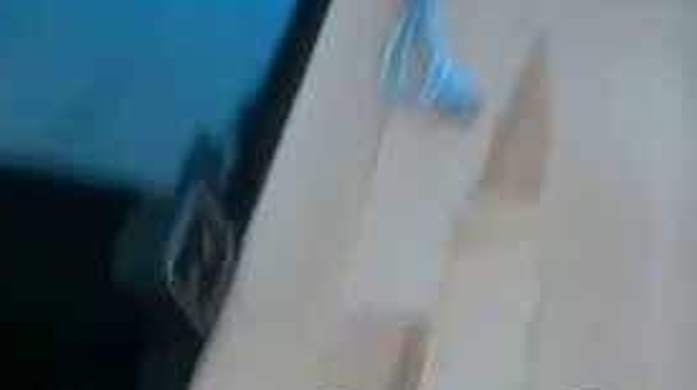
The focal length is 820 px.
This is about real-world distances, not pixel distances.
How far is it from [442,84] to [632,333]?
166 mm

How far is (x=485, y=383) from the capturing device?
12.79 inches

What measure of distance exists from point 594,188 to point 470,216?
5.9 centimetres

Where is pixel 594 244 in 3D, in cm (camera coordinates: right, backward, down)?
(10.9, -35.9, 2.2)

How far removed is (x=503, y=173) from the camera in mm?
392

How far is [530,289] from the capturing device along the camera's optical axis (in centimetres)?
34.9

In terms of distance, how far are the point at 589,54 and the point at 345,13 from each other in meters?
0.139

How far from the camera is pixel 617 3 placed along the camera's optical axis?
17.96 inches

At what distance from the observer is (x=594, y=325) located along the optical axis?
0.333 m

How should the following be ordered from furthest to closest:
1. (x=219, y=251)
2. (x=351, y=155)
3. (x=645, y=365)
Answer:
(x=351, y=155)
(x=219, y=251)
(x=645, y=365)

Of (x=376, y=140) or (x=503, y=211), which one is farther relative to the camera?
(x=376, y=140)

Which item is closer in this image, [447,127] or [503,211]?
[503,211]

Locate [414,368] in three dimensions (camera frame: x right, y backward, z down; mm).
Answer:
(28, -334, 72)

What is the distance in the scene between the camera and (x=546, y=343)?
0.332 meters

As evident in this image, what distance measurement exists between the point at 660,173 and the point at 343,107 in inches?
6.37

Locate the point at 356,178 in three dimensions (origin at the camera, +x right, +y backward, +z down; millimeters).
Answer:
(4, -404, -7)

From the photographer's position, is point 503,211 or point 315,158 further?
point 315,158

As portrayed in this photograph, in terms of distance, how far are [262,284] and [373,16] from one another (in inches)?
7.25

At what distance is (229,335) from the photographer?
35.8 cm

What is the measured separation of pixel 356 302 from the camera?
359 mm

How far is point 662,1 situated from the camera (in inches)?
17.81

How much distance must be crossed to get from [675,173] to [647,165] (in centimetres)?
1.3

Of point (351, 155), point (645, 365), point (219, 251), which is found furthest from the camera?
point (351, 155)
